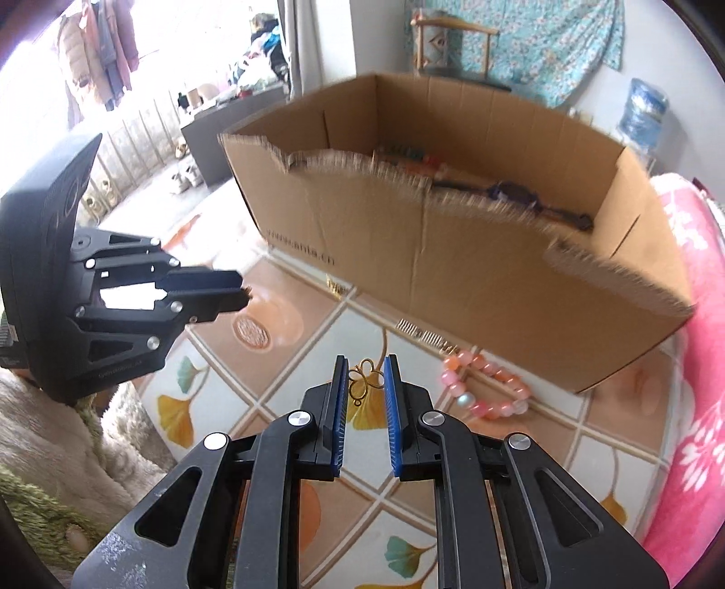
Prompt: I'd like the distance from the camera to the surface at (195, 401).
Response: roughly 168 millimetres

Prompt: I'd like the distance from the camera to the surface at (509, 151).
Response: roughly 223 millimetres

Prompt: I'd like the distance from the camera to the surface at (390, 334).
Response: roughly 191 millimetres

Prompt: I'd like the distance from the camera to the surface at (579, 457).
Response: roughly 122 millimetres

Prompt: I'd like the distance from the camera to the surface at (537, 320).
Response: roughly 125 millimetres

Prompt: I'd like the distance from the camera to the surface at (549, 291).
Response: roughly 108 millimetres

